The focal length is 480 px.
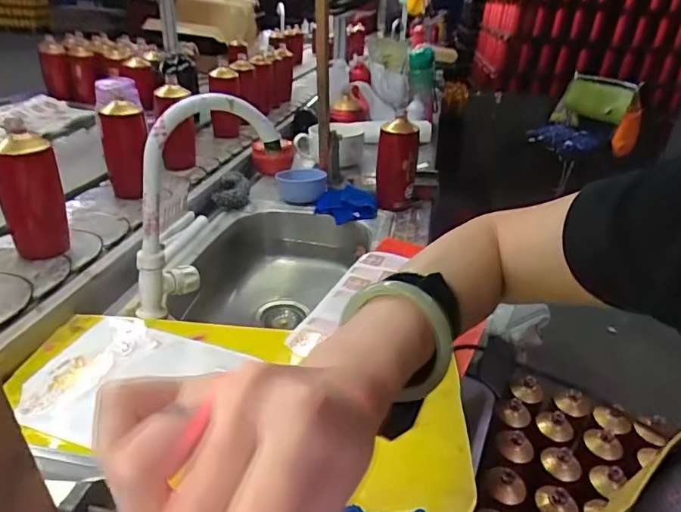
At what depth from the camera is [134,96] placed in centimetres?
108.3

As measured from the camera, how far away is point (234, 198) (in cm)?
100.4

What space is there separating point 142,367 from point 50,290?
0.209m

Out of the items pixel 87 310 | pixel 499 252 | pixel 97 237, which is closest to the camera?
pixel 499 252

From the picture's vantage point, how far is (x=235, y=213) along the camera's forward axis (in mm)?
998

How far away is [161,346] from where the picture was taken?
0.597 meters

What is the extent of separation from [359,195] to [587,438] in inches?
28.77

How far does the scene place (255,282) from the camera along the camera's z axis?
0.947m

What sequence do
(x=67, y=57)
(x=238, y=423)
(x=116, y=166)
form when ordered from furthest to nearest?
(x=67, y=57), (x=116, y=166), (x=238, y=423)

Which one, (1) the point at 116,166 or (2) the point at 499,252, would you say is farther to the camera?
(1) the point at 116,166

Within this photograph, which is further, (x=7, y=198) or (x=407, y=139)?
(x=407, y=139)

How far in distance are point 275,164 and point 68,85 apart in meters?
0.971

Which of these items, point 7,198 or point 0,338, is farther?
point 7,198

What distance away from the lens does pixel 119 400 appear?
6.64 inches

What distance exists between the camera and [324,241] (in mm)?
1022

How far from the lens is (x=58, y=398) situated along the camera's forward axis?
524mm

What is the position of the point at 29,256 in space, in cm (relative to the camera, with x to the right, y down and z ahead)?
(-50.0, 0.1, 77.3)

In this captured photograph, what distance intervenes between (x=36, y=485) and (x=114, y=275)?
49.6 centimetres

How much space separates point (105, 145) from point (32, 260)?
274 millimetres

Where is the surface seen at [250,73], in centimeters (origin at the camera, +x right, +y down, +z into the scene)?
(-28.1, -56.7, 149.1)

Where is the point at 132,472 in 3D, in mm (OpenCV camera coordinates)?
(-64, 66, 147)

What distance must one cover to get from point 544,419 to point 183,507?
3.608 ft

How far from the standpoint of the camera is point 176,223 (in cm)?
89.6
